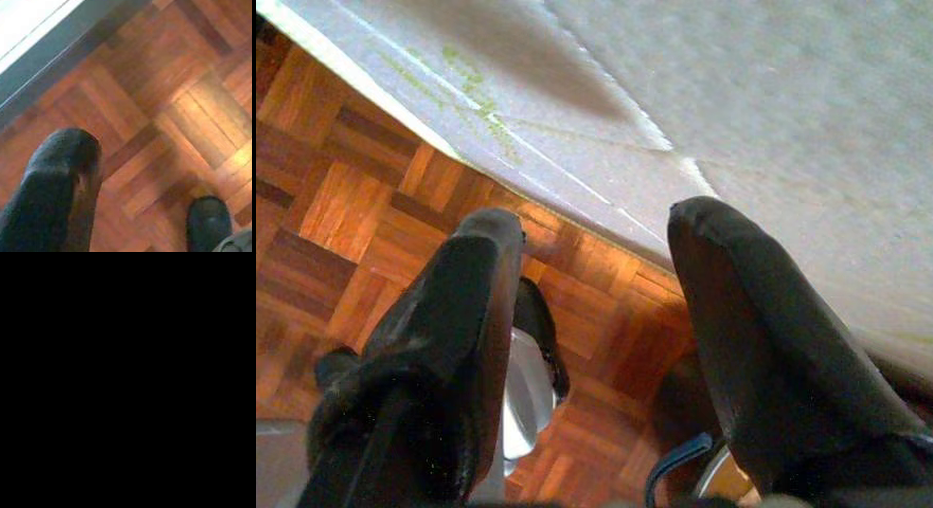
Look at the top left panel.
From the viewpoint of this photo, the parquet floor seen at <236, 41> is 664 mm away.
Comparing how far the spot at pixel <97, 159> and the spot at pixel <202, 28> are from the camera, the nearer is the spot at pixel <97, 159>.
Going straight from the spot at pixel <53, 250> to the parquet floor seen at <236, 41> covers 648 mm.
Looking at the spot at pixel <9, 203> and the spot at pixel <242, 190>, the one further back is the spot at pixel <242, 190>.
